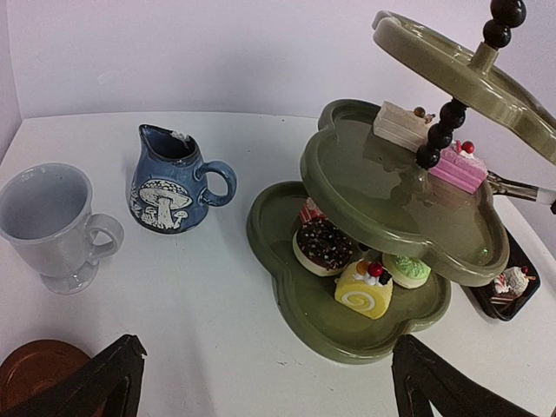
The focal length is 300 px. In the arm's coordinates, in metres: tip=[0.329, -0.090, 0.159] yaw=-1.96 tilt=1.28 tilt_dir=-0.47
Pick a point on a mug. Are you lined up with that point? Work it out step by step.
Mug: at (49, 225)
Going straight down, the gripper lands at: (218, 409)
Offset right in the picture ≈ -0.178 m
Offset up in the picture ≈ 0.115 m
Picture right, in the arm's axes = (cos(yaw), sin(yaw)) = (cos(-1.96), sin(-1.96)) = (-0.379, -0.925)
Picture up, in the arm's axes = (-sin(yaw), cos(yaw)) = (0.925, -0.379)
Move = offset right × picture right + offset up × picture up = -0.178 × (-0.379, -0.925) + 0.115 × (0.925, -0.379) = (0.174, 0.121) m
Goal = tip + move = (0.329, -0.090) + (0.174, 0.121) = (0.503, 0.031) m
Length of the move = √(0.174² + 0.121²) = 0.212 m
Lined up (within 0.02 m)? 0.212 ≥ 0.02, so no
